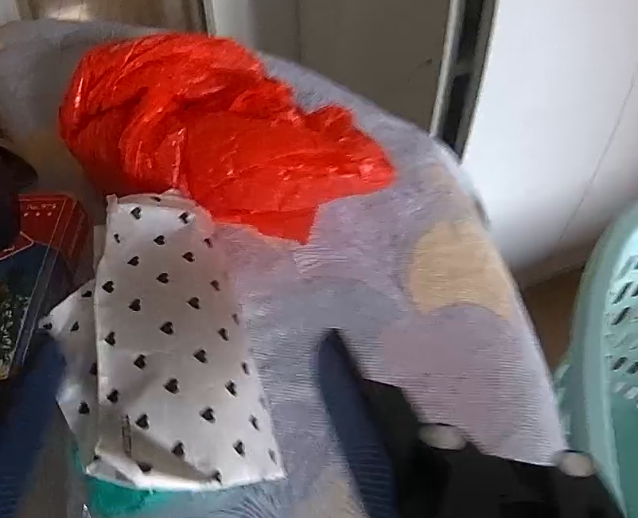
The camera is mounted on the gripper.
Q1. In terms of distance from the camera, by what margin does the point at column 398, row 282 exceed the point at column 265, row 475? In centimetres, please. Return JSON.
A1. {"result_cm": 6.2}

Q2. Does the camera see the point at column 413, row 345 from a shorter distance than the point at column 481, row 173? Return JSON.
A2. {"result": true}

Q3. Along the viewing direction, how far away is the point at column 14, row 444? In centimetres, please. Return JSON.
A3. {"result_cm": 7.3}

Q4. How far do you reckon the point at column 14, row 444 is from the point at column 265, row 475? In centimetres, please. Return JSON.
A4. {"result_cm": 5.6}

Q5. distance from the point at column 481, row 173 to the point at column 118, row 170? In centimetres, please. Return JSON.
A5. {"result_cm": 51.9}

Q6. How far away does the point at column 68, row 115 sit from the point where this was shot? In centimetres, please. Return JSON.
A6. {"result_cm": 16.2}

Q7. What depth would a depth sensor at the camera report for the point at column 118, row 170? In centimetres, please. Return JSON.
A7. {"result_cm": 15.2}

